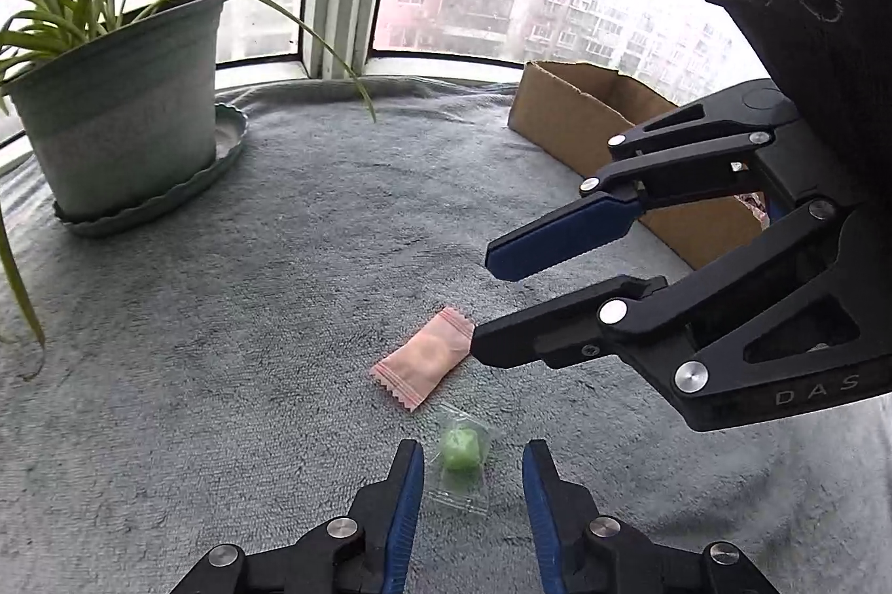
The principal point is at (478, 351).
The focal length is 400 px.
How is the green candy positioned relative to the camera? Give its x, y, z in inches, where the axes are x right, y up, z backward.
Answer: (-0.2, -1.3, -5.1)
What is the position of the pink snack packet expressed in the camera frame? Axes: x right, y up, z backward. Answer in inches.
Answer: (-0.8, -0.2, -6.0)
